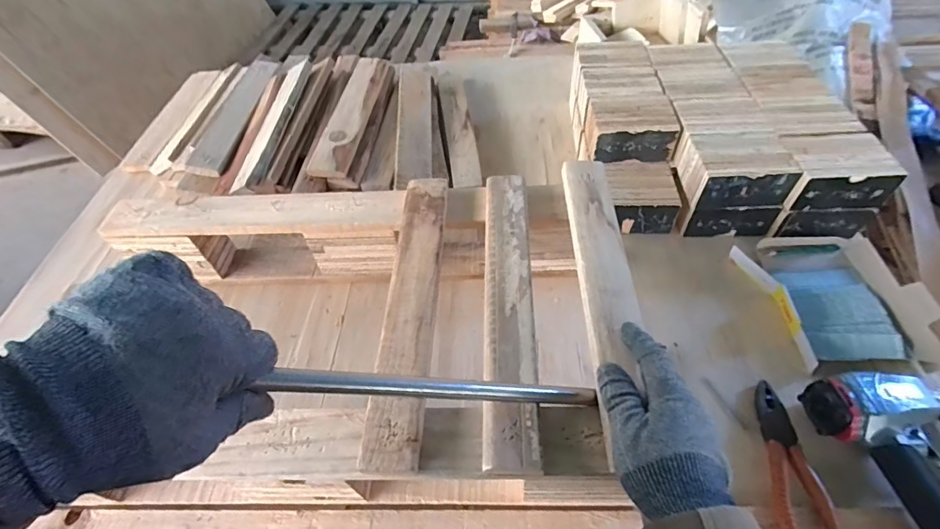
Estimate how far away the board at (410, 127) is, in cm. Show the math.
Edges: (405, 66), (404, 188)
True size ≈ 21.9 cm
Size in the image = √((405 - 404)² + (188 - 66)²) = 122 px
Focal length ≈ 450 px
Depth = focal length · true size / size in the image = 450 · 21.9 / 122 = 80.8 cm
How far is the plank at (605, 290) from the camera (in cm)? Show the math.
Edges: (601, 163), (640, 389)
True size ≈ 23.8 cm
Size in the image = √((640 - 601)² + (389 - 163)²) = 229 px
Depth = focal length · true size / size in the image = 450 · 23.8 / 229 = 46.8 cm
